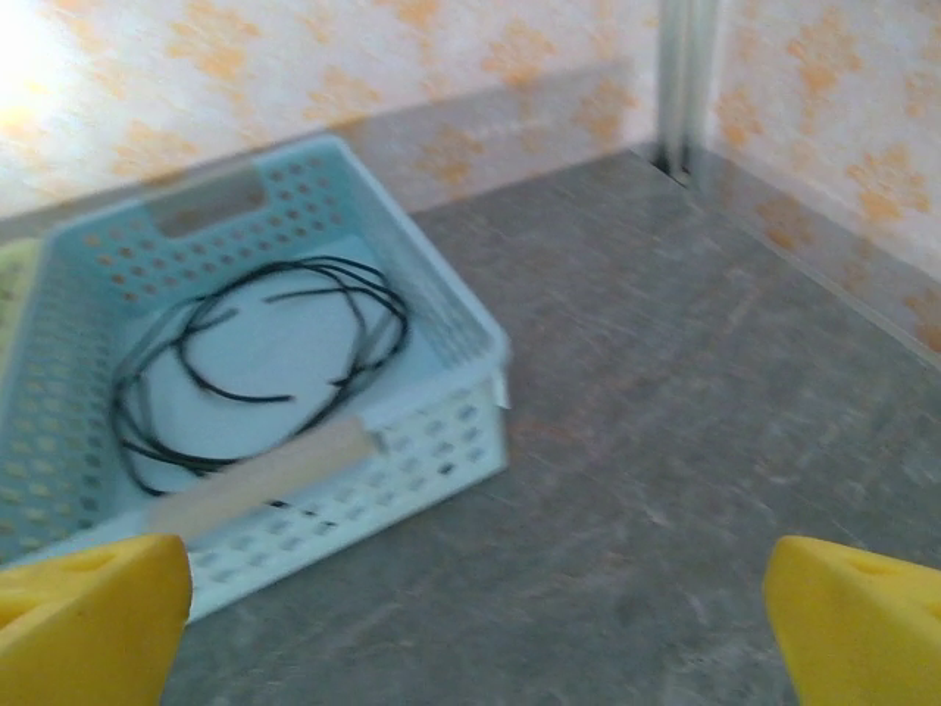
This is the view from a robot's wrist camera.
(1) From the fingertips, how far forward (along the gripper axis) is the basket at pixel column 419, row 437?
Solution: 125 mm.
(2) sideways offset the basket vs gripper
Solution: 23 mm left.
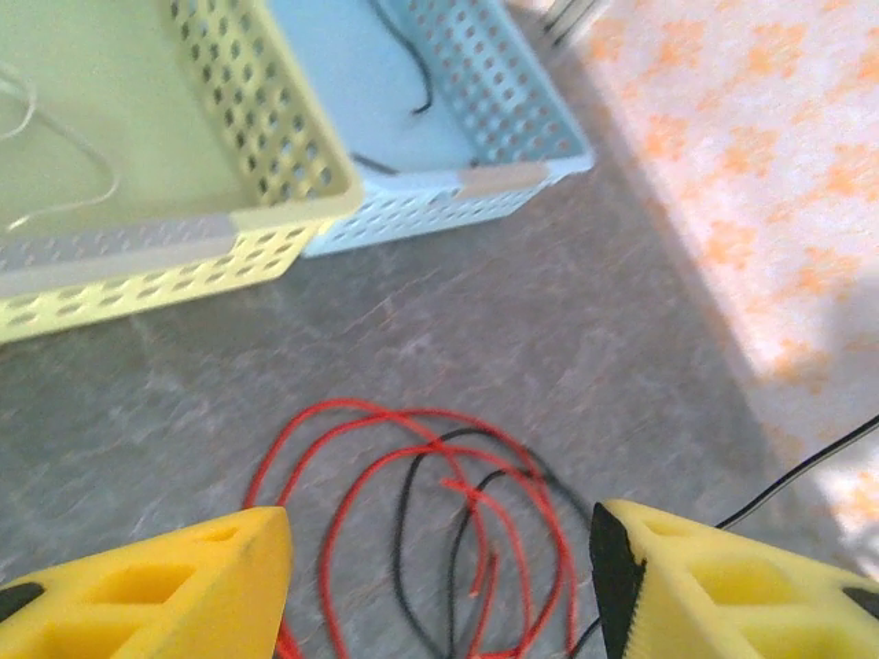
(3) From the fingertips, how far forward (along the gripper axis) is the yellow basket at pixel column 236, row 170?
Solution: 233 mm.
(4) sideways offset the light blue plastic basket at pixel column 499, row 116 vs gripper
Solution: 44 mm right.
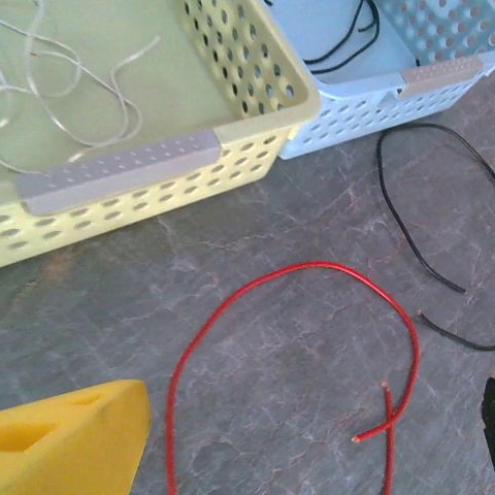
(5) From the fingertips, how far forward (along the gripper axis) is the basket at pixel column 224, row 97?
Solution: 234 mm.
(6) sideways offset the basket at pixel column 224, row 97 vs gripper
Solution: 64 mm left.
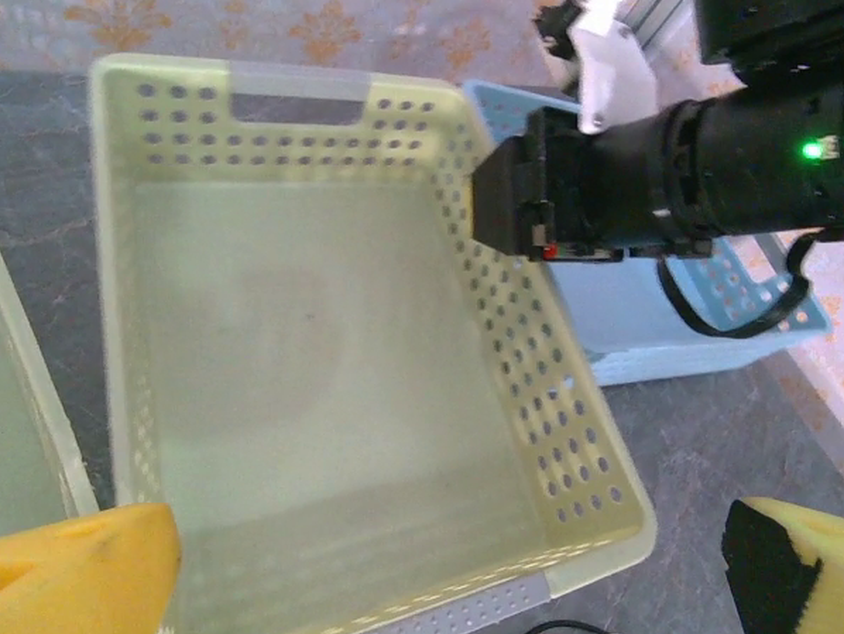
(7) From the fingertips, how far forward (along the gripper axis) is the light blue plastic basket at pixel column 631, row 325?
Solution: 334 mm.
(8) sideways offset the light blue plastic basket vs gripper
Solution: 147 mm right.
